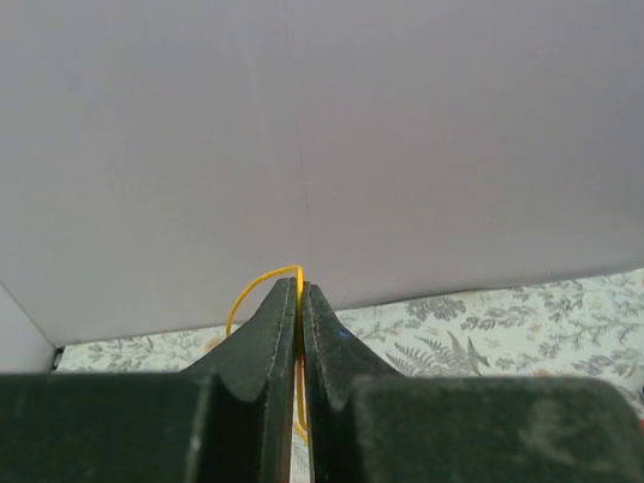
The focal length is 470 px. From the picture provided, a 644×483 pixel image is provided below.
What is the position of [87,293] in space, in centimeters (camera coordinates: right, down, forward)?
(-31.5, 7.0, 61.8)

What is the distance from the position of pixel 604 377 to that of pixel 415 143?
0.356m

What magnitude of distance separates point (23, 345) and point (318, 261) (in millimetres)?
423

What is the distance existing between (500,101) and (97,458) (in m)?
0.522

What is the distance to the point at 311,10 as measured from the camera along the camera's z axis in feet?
1.336

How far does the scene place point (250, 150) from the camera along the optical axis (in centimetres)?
49.4

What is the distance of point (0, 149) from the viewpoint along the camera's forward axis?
18.29 inches

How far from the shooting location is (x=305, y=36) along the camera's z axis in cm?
42.2

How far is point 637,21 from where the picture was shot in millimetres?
446

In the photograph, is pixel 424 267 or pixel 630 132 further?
pixel 424 267

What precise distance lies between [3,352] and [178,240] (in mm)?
280

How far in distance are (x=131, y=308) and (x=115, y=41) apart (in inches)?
14.54

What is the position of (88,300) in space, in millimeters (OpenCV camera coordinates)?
(-318, 81, 627)

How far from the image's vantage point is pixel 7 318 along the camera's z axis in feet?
1.979

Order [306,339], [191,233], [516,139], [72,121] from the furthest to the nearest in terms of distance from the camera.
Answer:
[191,233] > [516,139] > [72,121] > [306,339]

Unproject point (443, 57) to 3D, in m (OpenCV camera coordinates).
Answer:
(0.116, -0.175, 0.448)

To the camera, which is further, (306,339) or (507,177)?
(507,177)

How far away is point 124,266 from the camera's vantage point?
1.936 ft

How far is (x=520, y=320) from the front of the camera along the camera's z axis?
2.083 feet

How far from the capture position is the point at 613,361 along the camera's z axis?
1.892ft

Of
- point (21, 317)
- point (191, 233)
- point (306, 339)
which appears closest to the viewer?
point (306, 339)

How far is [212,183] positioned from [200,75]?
0.403 ft

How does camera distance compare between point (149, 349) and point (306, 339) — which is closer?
point (306, 339)
